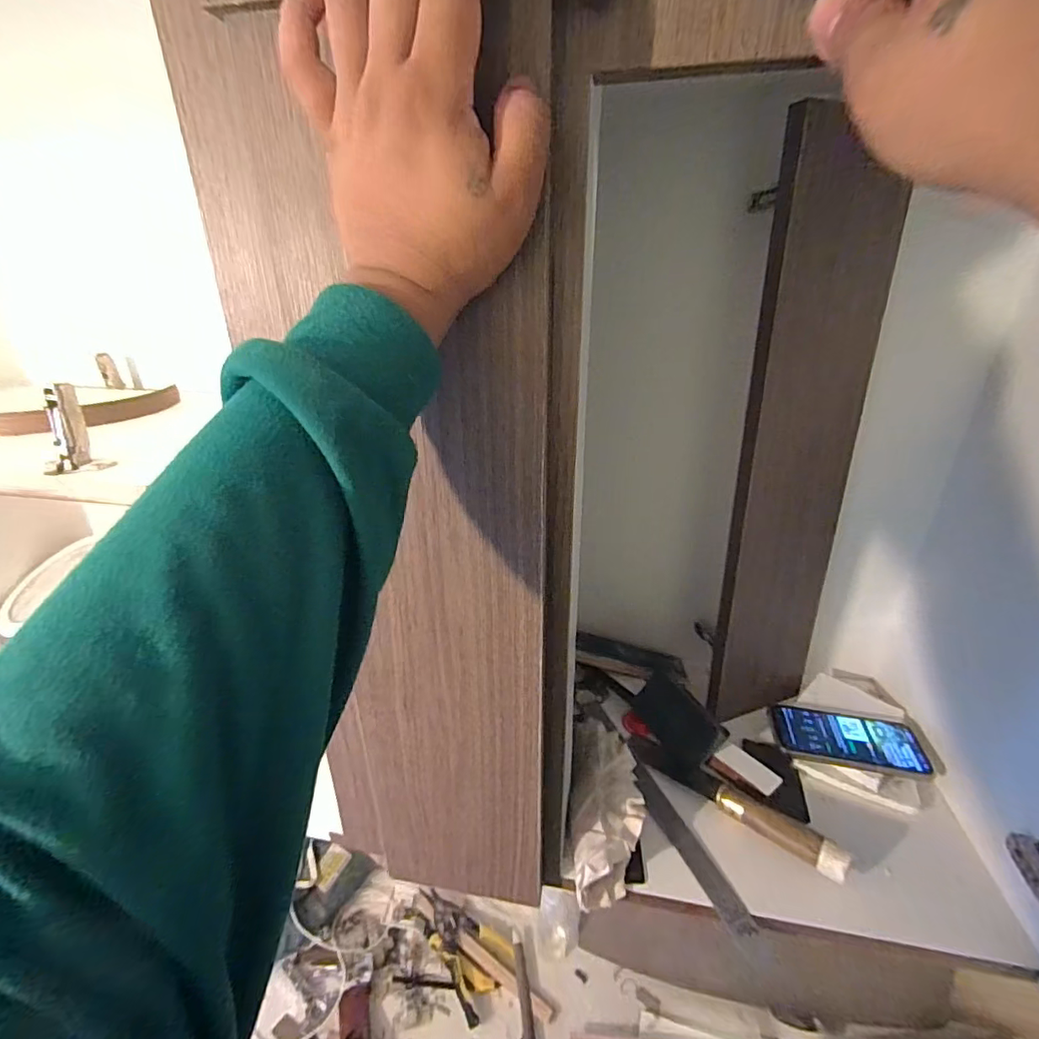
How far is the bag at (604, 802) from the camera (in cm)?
54.1
